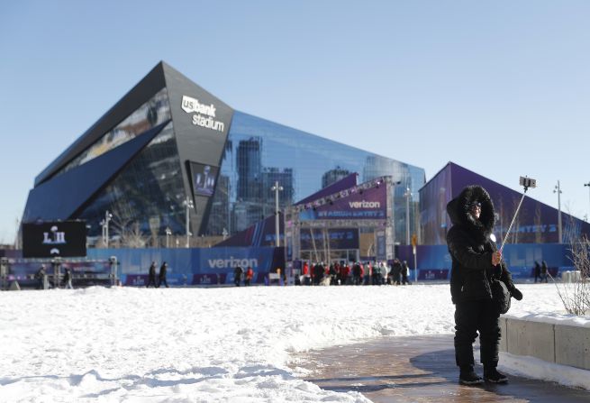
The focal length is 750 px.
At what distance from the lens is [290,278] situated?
41656mm

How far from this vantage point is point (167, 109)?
7606 centimetres

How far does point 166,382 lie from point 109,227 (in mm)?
74120

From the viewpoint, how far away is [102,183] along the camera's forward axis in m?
78.1

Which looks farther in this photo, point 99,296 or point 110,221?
point 110,221

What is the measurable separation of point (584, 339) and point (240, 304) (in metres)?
13.9

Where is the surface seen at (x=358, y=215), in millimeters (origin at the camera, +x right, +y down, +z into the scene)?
(3594, 759, 42312)

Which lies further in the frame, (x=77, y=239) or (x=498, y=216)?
(x=498, y=216)

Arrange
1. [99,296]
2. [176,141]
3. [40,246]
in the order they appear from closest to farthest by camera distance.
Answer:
[99,296], [40,246], [176,141]

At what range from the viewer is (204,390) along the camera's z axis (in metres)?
6.50

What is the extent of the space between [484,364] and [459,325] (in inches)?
18.0

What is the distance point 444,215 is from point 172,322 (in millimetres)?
36669

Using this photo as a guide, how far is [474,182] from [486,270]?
44.3 m

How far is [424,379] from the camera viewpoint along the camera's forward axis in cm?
724

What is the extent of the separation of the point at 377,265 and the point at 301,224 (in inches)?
215

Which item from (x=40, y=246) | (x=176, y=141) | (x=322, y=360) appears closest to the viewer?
(x=322, y=360)

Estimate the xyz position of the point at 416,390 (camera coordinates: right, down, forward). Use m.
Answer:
(1.06, 1.65, 6.55)

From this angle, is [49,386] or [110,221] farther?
[110,221]

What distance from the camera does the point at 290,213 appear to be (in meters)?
42.3

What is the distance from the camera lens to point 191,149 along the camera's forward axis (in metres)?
78.7

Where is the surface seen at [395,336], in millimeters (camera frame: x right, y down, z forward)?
(1567, 2099, 11695)

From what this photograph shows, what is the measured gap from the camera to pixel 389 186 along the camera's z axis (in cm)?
4197

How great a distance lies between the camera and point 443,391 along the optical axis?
6.49 m
